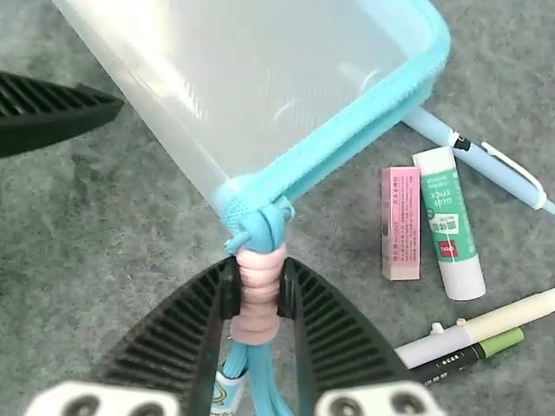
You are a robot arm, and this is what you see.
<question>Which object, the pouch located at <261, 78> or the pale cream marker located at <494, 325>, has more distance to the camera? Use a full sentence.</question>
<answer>Comparing how far the pouch located at <261, 78> and the pale cream marker located at <494, 325> are from the camera, the farther is the pale cream marker.</answer>
